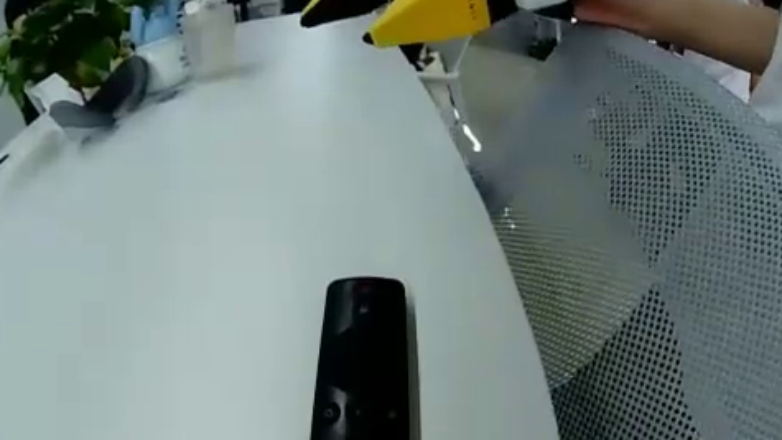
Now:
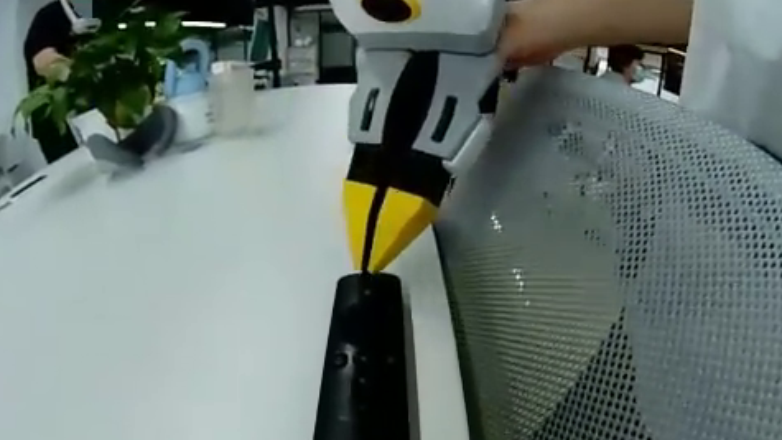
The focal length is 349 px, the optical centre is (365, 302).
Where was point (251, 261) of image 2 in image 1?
[276, 233]
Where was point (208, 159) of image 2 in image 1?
[187, 107]
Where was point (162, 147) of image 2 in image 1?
[134, 101]
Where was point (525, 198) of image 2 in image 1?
[588, 166]
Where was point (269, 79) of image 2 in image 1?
[236, 13]
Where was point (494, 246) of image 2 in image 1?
[552, 213]
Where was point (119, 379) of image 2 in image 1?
[155, 411]
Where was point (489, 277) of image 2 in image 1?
[548, 247]
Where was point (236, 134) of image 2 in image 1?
[215, 75]
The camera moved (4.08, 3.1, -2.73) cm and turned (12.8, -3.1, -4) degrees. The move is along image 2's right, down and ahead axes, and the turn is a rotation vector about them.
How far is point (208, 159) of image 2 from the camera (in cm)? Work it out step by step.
Match in image 1: (187, 107)
Lens distortion: too large to triangulate
Estimated depth ≈ 45.2 cm
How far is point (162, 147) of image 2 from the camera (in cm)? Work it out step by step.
Match in image 1: (134, 101)
Lens distortion: too large to triangulate
Estimated depth ≈ 48.5 cm
